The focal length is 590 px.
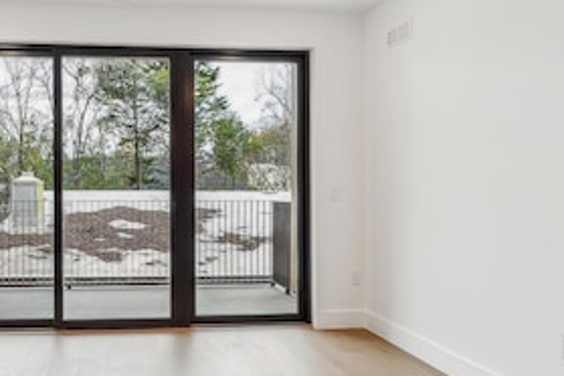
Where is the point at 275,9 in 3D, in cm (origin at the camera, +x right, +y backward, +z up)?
(-8, -458, 137)

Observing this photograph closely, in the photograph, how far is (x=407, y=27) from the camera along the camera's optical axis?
4.18 metres

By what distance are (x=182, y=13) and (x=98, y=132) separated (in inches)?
43.8

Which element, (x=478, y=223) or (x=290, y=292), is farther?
(x=290, y=292)

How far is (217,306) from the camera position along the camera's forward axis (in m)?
4.72

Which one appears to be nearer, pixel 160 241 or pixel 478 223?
pixel 478 223

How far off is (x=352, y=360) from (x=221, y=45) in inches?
95.4

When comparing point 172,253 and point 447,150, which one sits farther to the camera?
point 172,253

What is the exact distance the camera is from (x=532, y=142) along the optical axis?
10.2 feet

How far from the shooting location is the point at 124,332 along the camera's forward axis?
4.26 meters

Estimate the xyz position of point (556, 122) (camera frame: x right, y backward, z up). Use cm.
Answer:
(118, -297, 30)

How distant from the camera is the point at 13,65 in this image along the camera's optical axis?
4143 mm

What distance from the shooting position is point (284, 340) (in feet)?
14.1

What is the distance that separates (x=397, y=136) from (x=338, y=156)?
56 cm

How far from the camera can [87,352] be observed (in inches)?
146

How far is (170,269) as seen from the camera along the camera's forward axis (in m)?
4.53

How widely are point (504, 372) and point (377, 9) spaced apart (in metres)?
2.63

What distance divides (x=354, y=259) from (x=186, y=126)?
65.7 inches

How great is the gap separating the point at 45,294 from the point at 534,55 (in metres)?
3.53

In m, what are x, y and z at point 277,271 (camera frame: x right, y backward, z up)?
(-0.07, -4.98, -0.69)

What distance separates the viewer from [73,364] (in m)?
3.44
